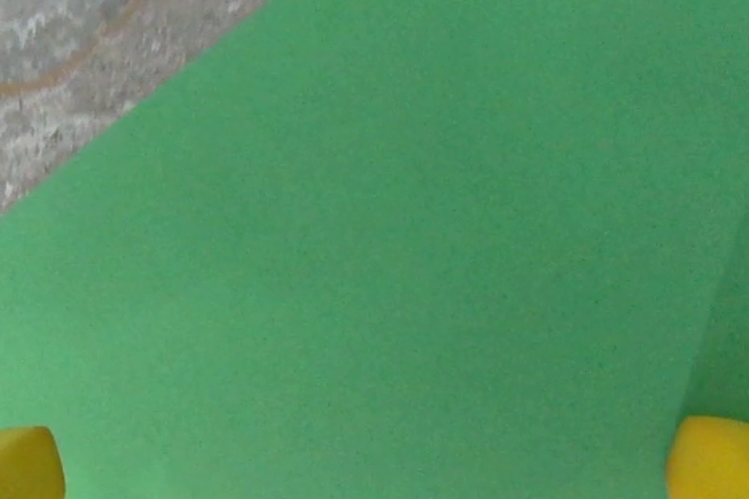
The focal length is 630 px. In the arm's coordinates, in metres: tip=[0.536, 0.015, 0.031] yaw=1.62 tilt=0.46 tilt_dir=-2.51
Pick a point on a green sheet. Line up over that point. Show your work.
Green sheet: pixel (365, 324)
Where the gripper would land: (387, 424)
Offset right in the picture ≈ -0.003 m
Offset up in the picture ≈ 0.016 m
Picture right, in the arm's axes = (cos(yaw), sin(yaw)) = (cos(1.62), sin(1.62)) = (-0.049, 0.999)
Picture up, in the arm's axes = (-sin(yaw), cos(yaw)) = (-0.999, -0.049)
Move = offset right × picture right + offset up × picture up = -0.003 × (-0.049, 0.999) + 0.016 × (-0.999, -0.049) = (-0.016, -0.004) m
Goal = tip + move = (0.536, 0.015) + (-0.016, -0.004) = (0.520, 0.011) m
Length of the move = √((-0.016)² + (-0.004)²) = 0.016 m
Lined up to begin with (within 0.02 m)? 0.016 < 0.02, so yes
